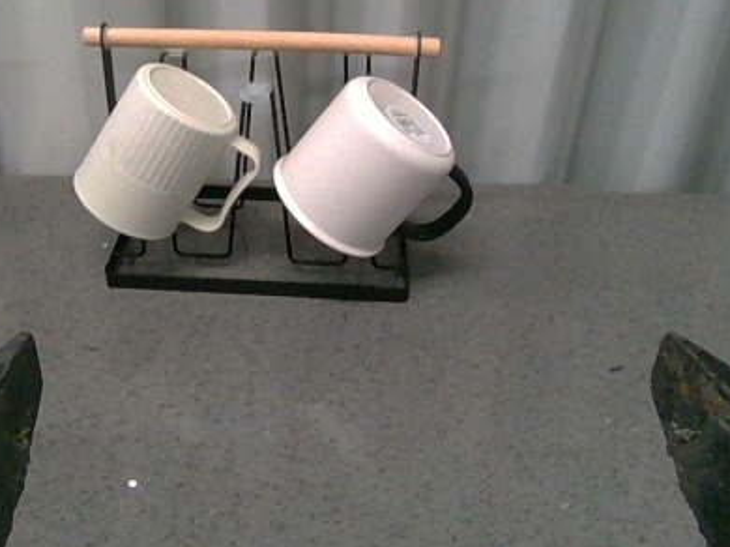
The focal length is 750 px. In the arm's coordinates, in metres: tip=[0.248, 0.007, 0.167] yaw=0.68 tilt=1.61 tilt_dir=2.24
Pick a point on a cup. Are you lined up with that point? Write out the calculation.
Cup: at (171, 128)
Spot straight below the gripper: below the image
Gap right in the image: about -0.073 m
Gap up in the image: about 0.352 m
Image right, in the arm's axes = (cos(yaw), sin(yaw)) = (cos(0.68), sin(0.68)) = (0.778, 0.629)
Image up, in the arm's axes = (-sin(yaw), cos(yaw)) = (-0.629, 0.778)
Move = gap right * image right + gap up * image up = -0.073 * (0.778, 0.629) + 0.352 * (-0.629, 0.778) = (-0.278, 0.228) m
Target = tip + move = (0.248, 0.007) + (-0.278, 0.228) = (-0.030, 0.235) m
Length of the move = sqrt((-0.278)^2 + 0.228^2) = 0.360 m
Lined up (within 0.02 m)? 0.360 >= 0.02, so no
